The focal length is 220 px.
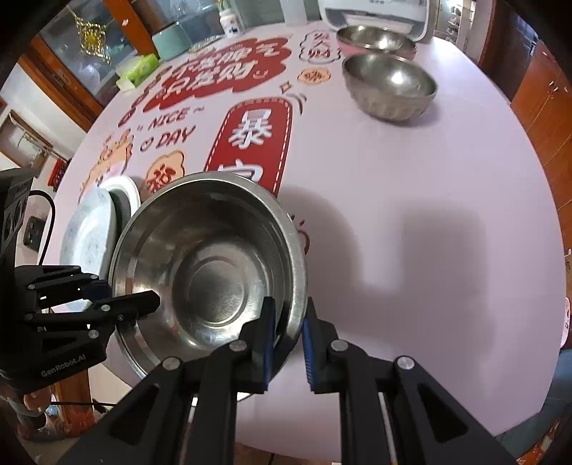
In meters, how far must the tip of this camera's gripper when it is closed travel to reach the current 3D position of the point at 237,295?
0.047

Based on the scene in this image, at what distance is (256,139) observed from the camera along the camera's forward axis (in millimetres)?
228

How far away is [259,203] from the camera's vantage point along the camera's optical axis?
4.95 inches

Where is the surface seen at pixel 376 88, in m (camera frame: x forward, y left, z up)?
(0.155, -0.085, 0.151)

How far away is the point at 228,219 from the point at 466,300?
0.214 metres

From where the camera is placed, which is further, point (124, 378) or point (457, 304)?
point (124, 378)

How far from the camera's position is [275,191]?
0.663ft

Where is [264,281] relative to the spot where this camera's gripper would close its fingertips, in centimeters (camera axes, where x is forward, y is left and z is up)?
(2.6, 1.7, 1.1)

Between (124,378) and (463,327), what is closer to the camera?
(463,327)

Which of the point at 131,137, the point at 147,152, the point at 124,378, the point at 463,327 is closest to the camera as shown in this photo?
the point at 463,327

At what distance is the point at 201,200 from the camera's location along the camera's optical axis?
149mm

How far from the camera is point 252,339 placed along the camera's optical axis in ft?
0.274

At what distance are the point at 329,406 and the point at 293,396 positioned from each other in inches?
1.22

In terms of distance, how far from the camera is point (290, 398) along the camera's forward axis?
0.147 m

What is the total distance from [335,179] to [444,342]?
0.178 m

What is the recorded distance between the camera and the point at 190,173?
0.232 m

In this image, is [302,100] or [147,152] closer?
[302,100]

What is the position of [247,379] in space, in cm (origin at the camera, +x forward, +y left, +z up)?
(6.6, 1.4, -4.7)

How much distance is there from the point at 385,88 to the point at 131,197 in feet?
1.112

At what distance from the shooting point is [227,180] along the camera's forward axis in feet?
0.430

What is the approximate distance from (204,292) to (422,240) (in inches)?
7.40

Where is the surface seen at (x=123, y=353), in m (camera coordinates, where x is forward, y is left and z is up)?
(0.113, 0.120, -0.079)

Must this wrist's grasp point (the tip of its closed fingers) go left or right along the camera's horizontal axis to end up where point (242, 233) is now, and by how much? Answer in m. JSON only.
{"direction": "left", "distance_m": 0.034}

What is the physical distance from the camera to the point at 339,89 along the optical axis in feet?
0.771

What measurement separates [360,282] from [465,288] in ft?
0.339

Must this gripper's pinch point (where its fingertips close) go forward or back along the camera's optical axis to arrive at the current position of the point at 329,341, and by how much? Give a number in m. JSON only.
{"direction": "back", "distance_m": 0.045}

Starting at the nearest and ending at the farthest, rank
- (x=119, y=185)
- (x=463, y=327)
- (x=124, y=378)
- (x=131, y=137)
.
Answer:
1. (x=463, y=327)
2. (x=124, y=378)
3. (x=119, y=185)
4. (x=131, y=137)
